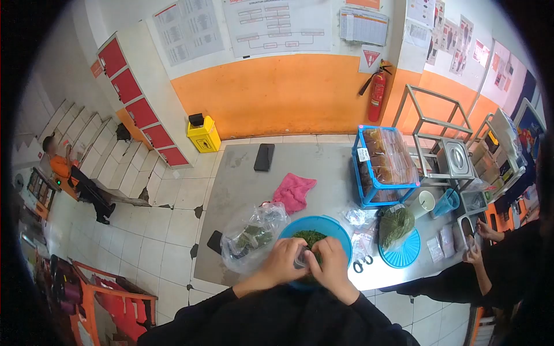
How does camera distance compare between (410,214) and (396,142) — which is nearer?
(410,214)

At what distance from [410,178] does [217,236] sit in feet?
2.508

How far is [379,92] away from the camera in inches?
53.82

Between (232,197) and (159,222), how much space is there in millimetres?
1495

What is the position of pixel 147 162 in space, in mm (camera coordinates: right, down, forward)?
(-1723, -146, 1819)

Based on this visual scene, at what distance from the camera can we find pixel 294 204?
687 mm

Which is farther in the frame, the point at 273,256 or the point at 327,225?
the point at 327,225

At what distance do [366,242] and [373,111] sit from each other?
1.498m

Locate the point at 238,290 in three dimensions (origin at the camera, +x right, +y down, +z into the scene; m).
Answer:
(-0.097, 0.263, 0.329)

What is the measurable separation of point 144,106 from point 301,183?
58.28 inches

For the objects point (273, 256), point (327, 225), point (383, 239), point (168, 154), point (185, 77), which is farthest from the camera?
point (168, 154)

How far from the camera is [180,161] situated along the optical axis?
1848 mm

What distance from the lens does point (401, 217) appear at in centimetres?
51.4

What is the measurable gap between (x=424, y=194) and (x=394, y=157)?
20.5 centimetres

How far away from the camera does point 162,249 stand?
1.426 meters

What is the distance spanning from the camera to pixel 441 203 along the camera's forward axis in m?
0.510

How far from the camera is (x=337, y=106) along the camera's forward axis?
5.657 feet

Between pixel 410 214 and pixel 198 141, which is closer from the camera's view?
pixel 410 214

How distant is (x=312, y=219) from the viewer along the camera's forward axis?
49.4cm

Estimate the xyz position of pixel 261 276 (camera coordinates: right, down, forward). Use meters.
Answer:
(-0.044, 0.229, 0.348)

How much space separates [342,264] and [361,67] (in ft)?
5.348

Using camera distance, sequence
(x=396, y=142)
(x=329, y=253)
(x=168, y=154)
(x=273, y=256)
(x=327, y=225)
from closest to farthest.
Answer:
1. (x=329, y=253)
2. (x=273, y=256)
3. (x=327, y=225)
4. (x=396, y=142)
5. (x=168, y=154)

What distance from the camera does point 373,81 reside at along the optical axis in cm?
132.7
